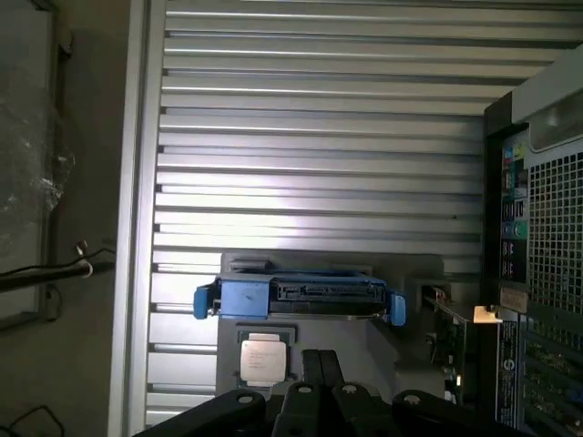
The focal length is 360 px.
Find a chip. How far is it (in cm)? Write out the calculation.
Location: (262, 356)
Edges: (241, 362), (286, 364)
Apparent size = sqrt((286 - 241)**2 + (364 - 362)**2) = 45 px
True size ~ 4.2 cm
Depth = focal length * true size / apparent size = 360 * 4.2 / 45 = 33.6 cm
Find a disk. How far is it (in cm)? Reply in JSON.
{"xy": [328, 292], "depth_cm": 19.9}
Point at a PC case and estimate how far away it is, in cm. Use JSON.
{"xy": [547, 227], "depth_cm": 27.3}
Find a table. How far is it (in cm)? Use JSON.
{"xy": [318, 136], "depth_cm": 35.8}
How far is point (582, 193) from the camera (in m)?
0.24
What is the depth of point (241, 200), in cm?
35.7
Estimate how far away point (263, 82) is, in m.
0.36
